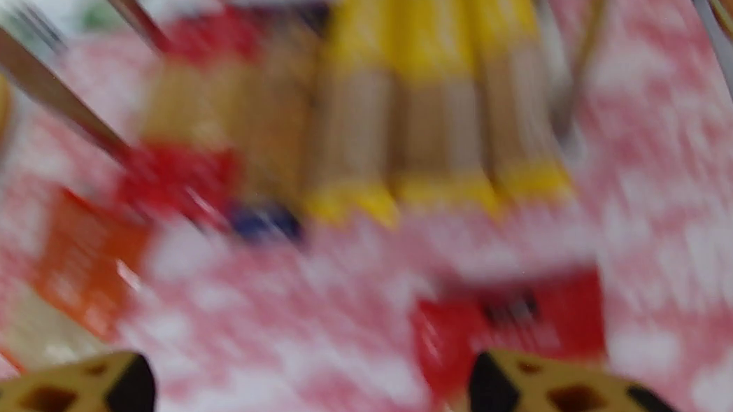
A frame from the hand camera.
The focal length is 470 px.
Prompt: If you stood beside the camera facing the same way as the lens, which side is the red spaghetti pack at (550, 315) on, left or right?
(A) left (B) right
Response: B

Prompt: If a vertical line is drawn on the image halfway between the yellow spaghetti pack at (440, 148) and the red spaghetti pack at (550, 315), is the red spaghetti pack at (550, 315) to its left or right?
(A) left (B) right
Response: B

Prompt: If a level laser beam moves downward across the image from its top, which of the red spaghetti pack at (550, 315) or the yellow spaghetti pack at (440, 148) does it cross first?
(A) the red spaghetti pack (B) the yellow spaghetti pack
Response: B

